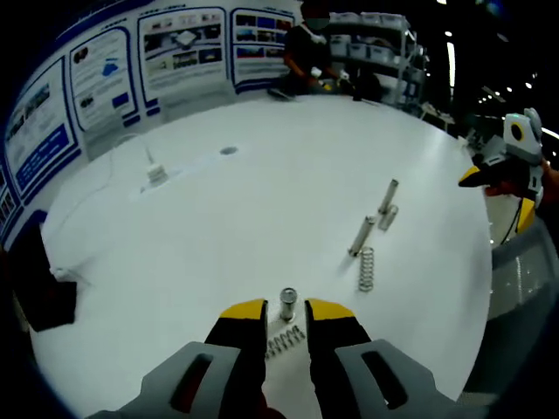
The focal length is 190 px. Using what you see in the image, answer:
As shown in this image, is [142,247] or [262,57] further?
[262,57]

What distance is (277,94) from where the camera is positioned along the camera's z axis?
836mm

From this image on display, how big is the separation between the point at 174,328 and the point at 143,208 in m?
0.22

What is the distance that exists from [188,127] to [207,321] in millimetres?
661

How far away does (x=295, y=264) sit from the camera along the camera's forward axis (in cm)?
19.7

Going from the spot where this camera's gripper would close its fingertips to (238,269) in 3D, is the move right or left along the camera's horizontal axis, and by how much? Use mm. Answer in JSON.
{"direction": "left", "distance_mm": 51}

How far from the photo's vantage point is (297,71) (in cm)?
106.3

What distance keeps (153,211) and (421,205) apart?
470 millimetres

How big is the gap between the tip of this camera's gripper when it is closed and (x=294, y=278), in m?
0.07

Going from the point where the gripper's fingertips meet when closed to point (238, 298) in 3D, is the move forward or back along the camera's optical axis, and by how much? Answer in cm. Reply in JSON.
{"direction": "forward", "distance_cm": 5.1}

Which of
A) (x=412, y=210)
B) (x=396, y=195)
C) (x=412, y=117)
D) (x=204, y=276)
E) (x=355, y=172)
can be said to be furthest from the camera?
(x=412, y=117)

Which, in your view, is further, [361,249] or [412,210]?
[412,210]

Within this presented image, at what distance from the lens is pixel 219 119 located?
62.2 cm

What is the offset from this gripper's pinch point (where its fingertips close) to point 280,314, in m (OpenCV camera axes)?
(-0.005, 0.031, 0.032)

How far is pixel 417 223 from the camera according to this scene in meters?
0.24

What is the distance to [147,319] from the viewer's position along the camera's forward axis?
0.440 ft

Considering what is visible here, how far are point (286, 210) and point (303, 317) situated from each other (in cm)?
14.5

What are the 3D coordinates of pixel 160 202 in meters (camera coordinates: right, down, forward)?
(-0.209, -0.020, 0.267)

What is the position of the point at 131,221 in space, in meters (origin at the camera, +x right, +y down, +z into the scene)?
(-0.251, 0.012, 0.233)

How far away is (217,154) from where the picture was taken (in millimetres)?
385

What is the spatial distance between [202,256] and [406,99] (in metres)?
3.75

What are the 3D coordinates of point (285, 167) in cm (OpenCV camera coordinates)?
(0.5, -8.8, 34.2)

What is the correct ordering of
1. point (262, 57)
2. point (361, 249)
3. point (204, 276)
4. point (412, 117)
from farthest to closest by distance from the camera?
point (262, 57) → point (412, 117) → point (361, 249) → point (204, 276)

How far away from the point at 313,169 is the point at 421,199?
226mm

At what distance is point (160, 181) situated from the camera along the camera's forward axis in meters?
0.30

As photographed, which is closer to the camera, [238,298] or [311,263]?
[238,298]

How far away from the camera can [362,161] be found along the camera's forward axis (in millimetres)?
374
